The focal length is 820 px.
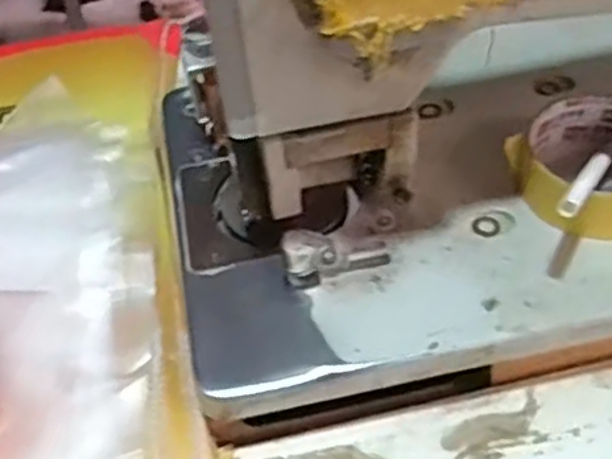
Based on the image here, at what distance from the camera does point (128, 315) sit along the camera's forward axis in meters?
0.409

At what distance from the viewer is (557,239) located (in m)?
0.407

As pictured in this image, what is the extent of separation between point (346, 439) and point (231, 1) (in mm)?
215

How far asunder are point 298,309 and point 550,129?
177mm

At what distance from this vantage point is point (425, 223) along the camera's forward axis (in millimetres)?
423

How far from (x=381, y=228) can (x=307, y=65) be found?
0.123m

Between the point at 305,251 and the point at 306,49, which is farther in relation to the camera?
the point at 305,251

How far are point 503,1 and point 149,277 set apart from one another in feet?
0.730

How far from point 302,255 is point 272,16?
138 mm

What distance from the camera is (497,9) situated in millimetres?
321

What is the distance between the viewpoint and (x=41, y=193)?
447 mm

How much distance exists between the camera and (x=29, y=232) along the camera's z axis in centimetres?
42.8

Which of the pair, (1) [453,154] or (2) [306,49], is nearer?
(2) [306,49]

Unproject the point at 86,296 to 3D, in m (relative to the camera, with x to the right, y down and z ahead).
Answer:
(-0.109, 0.033, 0.408)

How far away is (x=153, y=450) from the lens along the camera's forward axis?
0.366m

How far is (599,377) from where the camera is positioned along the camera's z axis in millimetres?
412

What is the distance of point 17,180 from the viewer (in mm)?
455

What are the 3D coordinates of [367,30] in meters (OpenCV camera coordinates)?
(0.022, -0.073, 0.300)

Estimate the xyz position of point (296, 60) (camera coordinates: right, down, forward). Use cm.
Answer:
(-0.4, -6.7, 32.2)

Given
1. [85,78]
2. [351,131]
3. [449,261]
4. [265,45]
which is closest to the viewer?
[265,45]

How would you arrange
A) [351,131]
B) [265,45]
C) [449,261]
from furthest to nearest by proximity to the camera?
[449,261]
[351,131]
[265,45]

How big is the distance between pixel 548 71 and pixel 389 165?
0.174 m

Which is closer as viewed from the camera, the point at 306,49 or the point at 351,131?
the point at 306,49
